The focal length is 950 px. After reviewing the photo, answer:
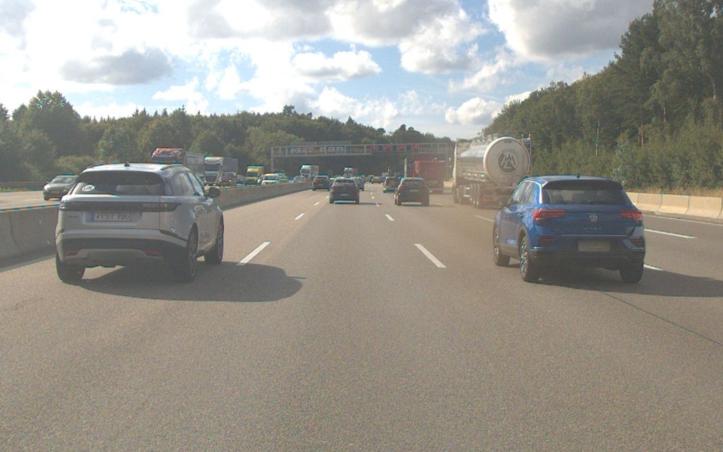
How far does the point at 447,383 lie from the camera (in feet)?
23.8

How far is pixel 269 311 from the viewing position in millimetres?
10898

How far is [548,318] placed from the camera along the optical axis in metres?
10.4

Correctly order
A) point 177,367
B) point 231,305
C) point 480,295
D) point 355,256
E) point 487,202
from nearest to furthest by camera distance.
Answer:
1. point 177,367
2. point 231,305
3. point 480,295
4. point 355,256
5. point 487,202

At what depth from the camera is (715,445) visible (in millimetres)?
5613

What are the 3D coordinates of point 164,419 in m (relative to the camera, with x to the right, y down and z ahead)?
(-1.26, 1.18, 6.13)

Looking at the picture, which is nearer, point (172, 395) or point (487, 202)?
point (172, 395)

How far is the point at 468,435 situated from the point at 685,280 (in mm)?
9888

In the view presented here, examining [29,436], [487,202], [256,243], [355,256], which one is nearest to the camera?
[29,436]

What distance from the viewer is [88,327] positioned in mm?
9725

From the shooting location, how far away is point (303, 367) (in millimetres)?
7759

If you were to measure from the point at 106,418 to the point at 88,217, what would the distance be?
221 inches

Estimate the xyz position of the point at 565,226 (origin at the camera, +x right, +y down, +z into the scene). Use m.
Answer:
(2.69, 0.01, 12.52)

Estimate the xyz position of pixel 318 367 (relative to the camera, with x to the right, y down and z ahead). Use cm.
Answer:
(-35, 109, 782)

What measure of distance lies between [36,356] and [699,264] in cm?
1272

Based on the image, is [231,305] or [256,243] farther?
[256,243]

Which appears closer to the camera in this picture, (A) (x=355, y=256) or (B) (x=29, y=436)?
(B) (x=29, y=436)

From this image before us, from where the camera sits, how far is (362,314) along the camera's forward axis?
10.7m

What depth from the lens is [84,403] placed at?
6.44 metres

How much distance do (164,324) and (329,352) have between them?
232 centimetres

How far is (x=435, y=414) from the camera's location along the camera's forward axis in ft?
20.3

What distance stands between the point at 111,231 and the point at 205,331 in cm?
259

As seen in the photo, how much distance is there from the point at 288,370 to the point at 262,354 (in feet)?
2.47
